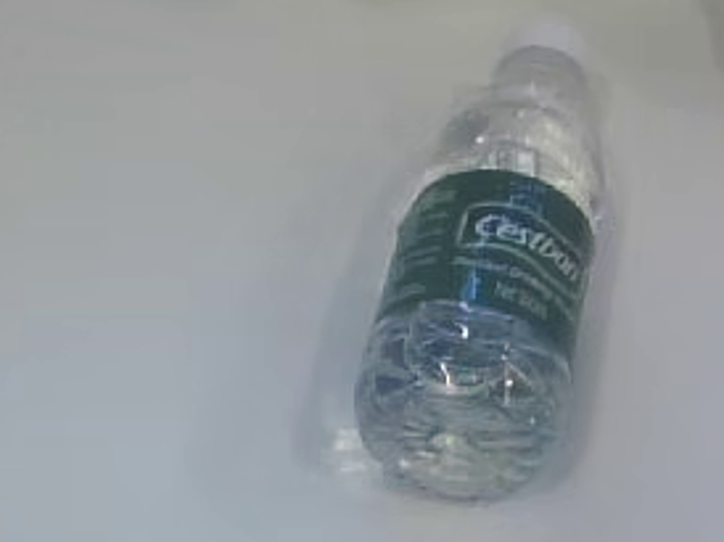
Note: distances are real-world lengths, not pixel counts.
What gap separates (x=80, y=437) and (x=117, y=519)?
0.110 ft

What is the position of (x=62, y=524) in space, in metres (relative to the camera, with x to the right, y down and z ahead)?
(-0.090, 0.076, 0.387)

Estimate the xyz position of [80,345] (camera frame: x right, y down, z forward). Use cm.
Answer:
(-9.4, 2.5, 43.2)

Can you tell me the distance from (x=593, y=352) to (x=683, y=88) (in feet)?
0.44

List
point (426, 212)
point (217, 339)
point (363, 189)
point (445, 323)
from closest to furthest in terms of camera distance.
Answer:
point (445, 323), point (426, 212), point (217, 339), point (363, 189)

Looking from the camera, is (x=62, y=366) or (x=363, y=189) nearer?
(x=62, y=366)

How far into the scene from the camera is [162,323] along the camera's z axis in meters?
0.44

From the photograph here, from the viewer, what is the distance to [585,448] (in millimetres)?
393

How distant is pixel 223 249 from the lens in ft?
1.50

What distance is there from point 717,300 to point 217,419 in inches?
6.60

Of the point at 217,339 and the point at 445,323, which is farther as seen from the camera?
the point at 217,339

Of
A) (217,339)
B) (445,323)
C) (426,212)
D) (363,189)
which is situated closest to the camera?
(445,323)

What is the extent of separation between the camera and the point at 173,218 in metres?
0.47

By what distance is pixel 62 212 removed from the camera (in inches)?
18.64

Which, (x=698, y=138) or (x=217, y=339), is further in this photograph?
(x=698, y=138)

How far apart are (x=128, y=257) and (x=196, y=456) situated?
9.0cm

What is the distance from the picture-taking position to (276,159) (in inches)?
19.07

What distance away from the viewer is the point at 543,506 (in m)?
0.38

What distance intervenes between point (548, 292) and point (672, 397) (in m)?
0.07

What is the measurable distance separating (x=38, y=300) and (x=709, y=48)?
0.890 feet

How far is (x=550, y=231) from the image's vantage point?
38.2 cm

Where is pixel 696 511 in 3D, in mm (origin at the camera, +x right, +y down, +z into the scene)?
(98, 70, 377)

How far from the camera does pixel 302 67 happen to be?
0.52 metres
